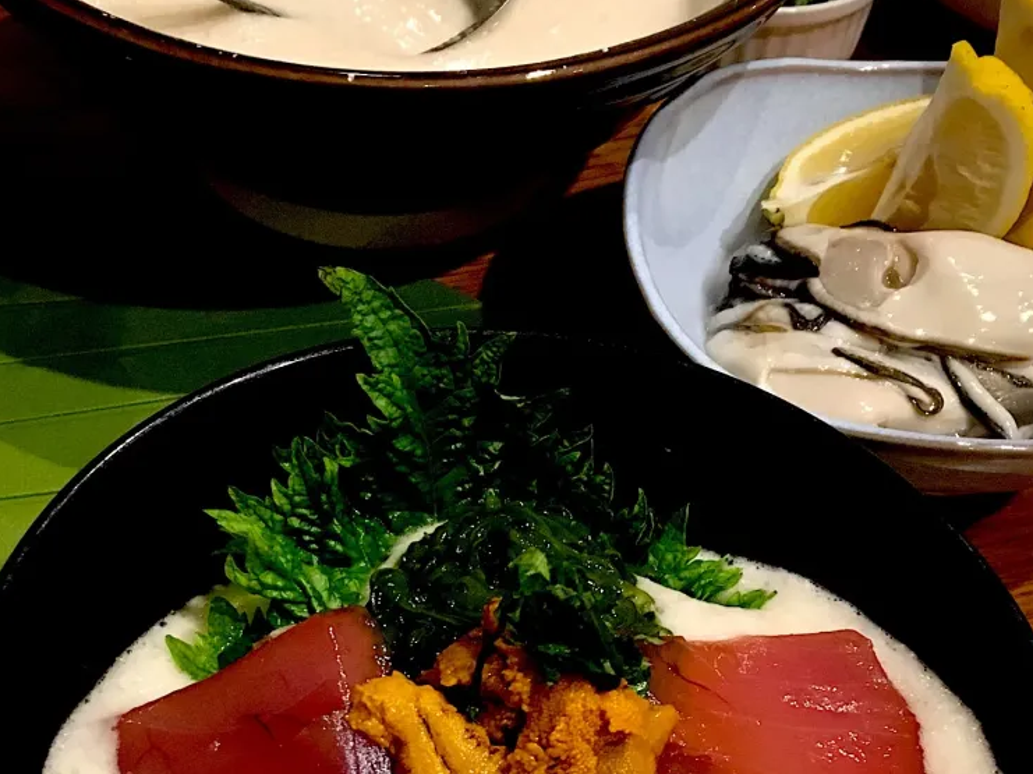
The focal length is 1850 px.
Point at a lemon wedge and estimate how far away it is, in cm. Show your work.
Location: (966, 152)
Opposite edges: (930, 229), (1007, 66)
Apparent size = √((1007 − 930)² + (229 − 66)²) = 180 px
Real size ≈ 3.5 cm
Depth = focal length × real size / apparent size = 1850 × 3.5 / 180 = 36.0 cm
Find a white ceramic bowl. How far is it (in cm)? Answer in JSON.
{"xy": [817, 24], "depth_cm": 41.4}
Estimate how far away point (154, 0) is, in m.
0.377
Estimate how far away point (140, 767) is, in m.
0.283
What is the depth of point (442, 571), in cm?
29.3
